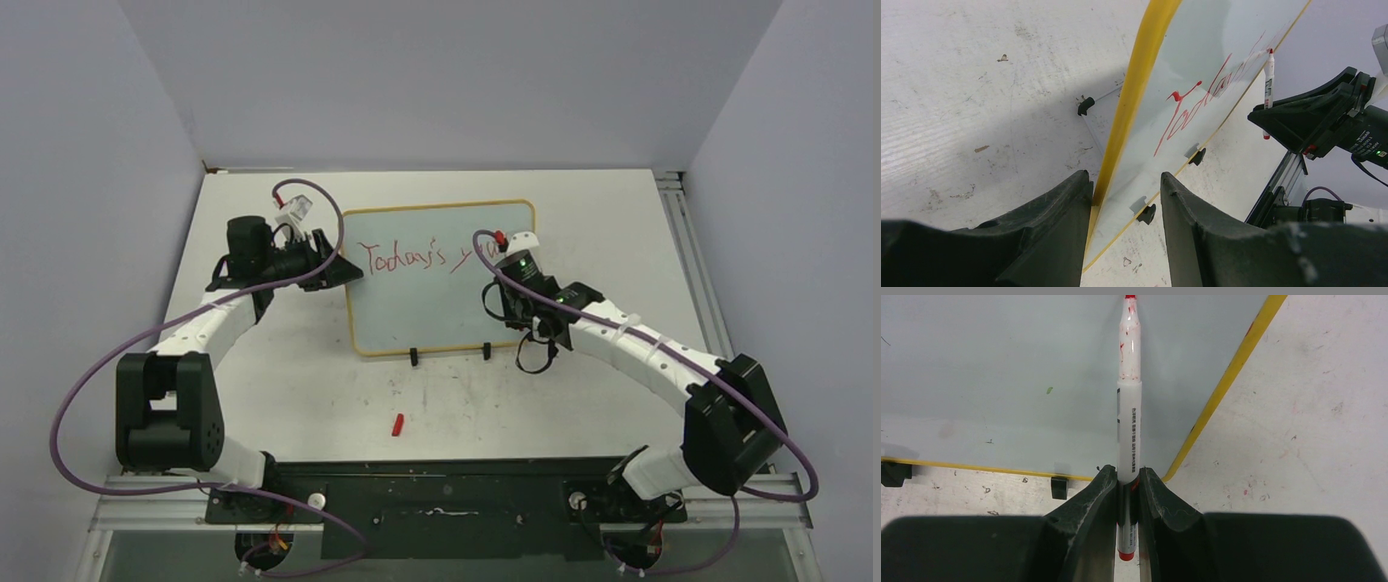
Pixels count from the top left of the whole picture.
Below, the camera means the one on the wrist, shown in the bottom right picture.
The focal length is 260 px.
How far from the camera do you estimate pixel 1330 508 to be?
0.278 meters

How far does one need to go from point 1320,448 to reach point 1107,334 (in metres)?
0.271

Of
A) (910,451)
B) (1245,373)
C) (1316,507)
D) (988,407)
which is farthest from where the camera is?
(1316,507)

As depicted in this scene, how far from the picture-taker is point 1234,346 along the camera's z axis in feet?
0.355

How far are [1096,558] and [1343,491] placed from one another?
12.69 inches

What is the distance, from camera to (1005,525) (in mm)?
31

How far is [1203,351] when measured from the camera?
11.2 centimetres

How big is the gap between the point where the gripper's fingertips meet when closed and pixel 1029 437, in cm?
7.3

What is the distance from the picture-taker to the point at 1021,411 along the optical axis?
0.153m

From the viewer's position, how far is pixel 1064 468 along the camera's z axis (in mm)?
215

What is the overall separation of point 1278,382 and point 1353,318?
0.326 feet

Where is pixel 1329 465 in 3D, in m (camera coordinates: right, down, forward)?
(0.210, 0.029, 0.273)

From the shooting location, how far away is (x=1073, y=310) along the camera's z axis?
0.326 feet

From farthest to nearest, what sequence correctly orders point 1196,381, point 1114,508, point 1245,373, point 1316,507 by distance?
point 1316,507 > point 1245,373 > point 1196,381 > point 1114,508

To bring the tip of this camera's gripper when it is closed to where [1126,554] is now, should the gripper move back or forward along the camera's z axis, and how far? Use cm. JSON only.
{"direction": "back", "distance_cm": 2.0}

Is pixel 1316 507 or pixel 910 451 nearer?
pixel 910 451

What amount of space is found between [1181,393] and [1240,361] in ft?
0.104

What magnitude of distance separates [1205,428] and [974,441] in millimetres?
200

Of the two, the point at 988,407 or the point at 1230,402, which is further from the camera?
the point at 1230,402

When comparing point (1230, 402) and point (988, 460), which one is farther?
point (1230, 402)

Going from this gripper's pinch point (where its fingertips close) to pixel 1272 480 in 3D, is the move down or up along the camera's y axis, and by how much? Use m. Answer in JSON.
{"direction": "down", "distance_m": 0.026}

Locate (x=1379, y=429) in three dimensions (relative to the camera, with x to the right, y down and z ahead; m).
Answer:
(0.263, -0.009, 0.273)

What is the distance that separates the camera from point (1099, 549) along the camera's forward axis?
0.211ft

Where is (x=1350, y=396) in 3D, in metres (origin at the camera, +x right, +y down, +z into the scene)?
(0.227, -0.043, 0.267)

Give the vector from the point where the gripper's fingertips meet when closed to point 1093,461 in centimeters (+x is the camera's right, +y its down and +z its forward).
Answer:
(-2.7, 0.0, 5.3)

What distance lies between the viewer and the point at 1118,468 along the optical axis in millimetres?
116

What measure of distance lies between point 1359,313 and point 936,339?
0.356 meters
